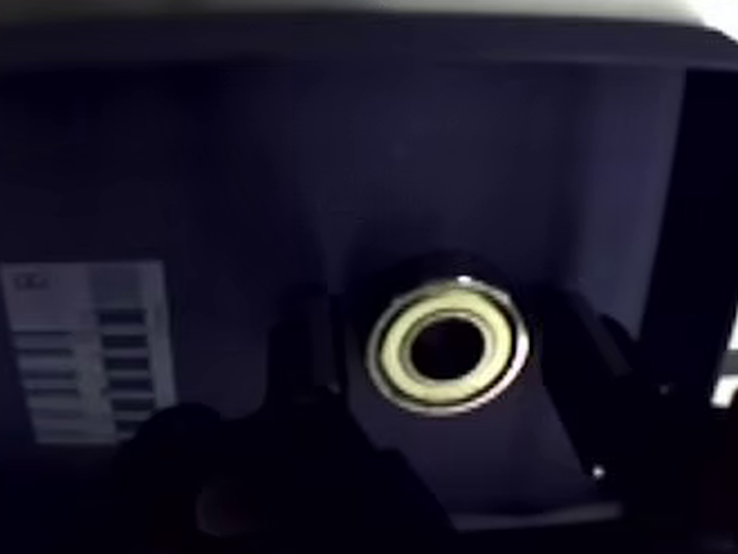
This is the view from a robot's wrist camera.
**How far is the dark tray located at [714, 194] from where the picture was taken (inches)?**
6.5 in.

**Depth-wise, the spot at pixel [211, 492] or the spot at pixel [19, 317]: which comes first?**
The spot at pixel [211, 492].

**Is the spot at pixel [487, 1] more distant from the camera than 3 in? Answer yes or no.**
Yes.

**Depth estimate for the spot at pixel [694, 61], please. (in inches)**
5.5 in.

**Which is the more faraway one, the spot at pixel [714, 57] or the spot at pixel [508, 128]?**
The spot at pixel [508, 128].

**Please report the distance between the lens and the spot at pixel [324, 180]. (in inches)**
6.7 in.

